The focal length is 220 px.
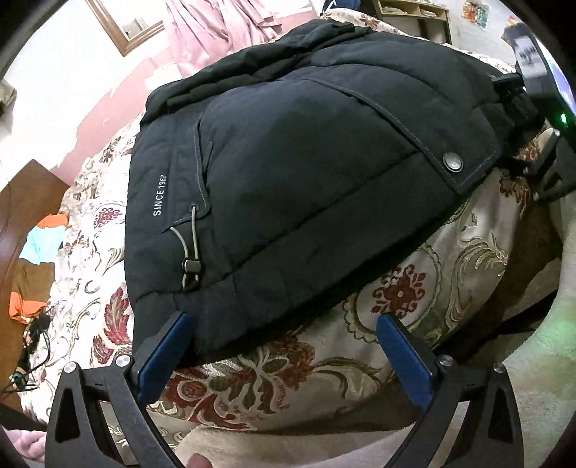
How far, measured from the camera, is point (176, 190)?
0.151 m

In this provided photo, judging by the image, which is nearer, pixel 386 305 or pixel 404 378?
pixel 404 378

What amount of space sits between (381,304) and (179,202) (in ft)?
0.471

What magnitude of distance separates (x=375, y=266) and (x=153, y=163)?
221 millimetres

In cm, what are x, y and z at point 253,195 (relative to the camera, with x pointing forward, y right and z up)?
(11.7, -1.7, 3.0)

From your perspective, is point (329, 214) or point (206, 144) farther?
point (206, 144)

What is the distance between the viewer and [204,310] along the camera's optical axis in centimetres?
10.5

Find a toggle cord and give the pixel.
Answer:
(192, 266)

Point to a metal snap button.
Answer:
[453,164]

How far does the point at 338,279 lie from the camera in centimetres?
9.3

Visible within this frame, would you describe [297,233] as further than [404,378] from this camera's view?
Yes

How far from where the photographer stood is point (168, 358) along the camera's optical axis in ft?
0.252

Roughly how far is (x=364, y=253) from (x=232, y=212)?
7.3cm

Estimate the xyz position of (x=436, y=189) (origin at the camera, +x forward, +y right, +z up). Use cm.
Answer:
(9.0, 7.7, 3.2)

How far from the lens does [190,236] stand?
0.124 metres

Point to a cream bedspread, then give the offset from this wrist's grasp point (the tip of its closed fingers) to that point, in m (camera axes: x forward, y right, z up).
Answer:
(413,288), offset (-0.034, 0.065, 0.016)

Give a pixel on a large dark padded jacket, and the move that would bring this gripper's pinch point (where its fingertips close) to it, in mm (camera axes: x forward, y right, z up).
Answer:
(288, 162), offset (-15, 2, 84)

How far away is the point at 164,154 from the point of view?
0.622 ft

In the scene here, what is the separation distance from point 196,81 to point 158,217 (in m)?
0.261

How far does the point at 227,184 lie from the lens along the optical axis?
5.10 inches

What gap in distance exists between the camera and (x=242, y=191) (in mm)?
121
